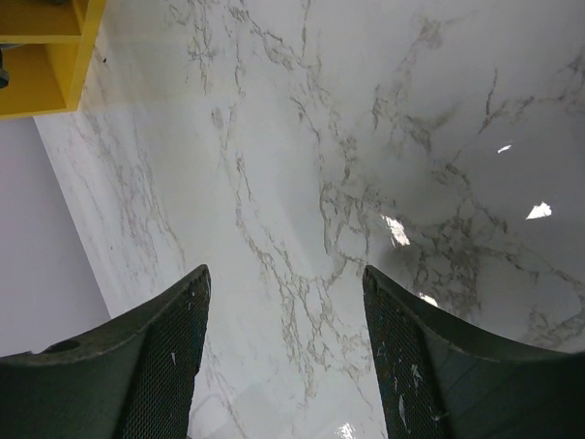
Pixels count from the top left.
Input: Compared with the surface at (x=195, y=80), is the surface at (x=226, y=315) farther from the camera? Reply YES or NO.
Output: YES
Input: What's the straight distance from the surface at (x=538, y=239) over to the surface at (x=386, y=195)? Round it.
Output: ~5cm
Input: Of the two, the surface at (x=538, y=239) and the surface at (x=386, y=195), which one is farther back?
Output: The surface at (x=386, y=195)
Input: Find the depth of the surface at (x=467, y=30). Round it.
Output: ~10cm
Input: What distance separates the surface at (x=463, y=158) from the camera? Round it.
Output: ~11cm
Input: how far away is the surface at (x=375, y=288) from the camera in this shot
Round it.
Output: ~12cm
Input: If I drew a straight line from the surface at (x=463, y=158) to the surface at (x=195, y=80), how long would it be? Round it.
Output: ~17cm
